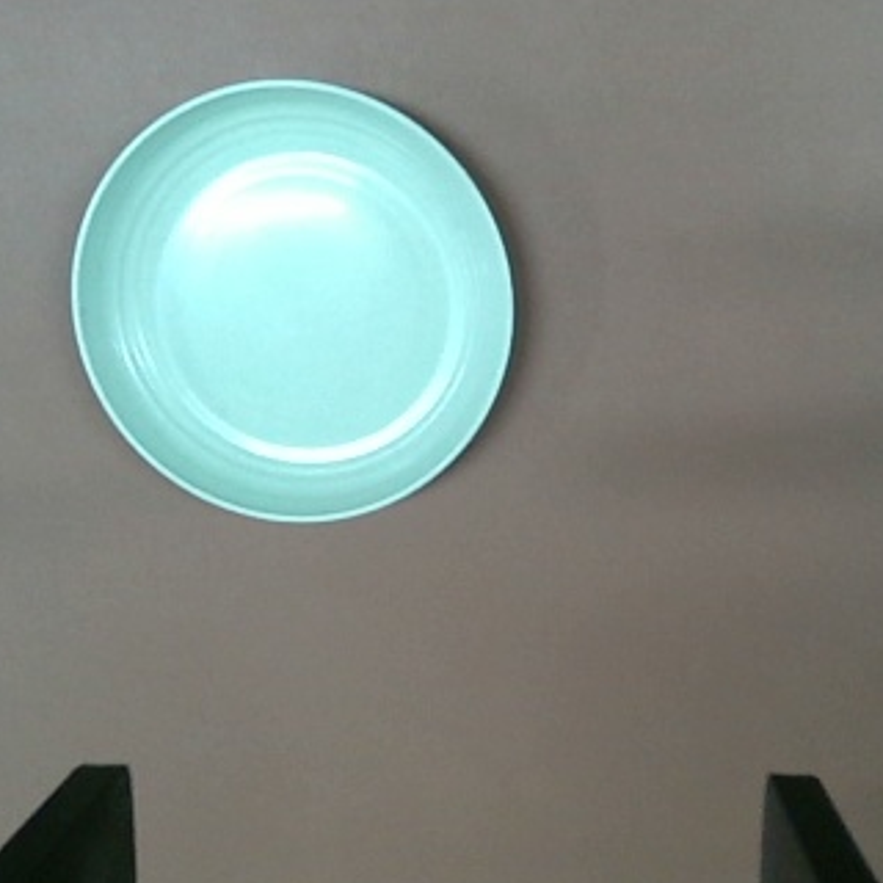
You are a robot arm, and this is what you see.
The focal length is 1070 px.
the matching pale mint-green plate at (293, 271), width
Measure in inches. Round it. -> About 8 inches, judging by the image.
From where this photo was taken, how far away is the matching pale mint-green plate at (293, 271)? Measure in inches. Round it. -> Looks like 20 inches.
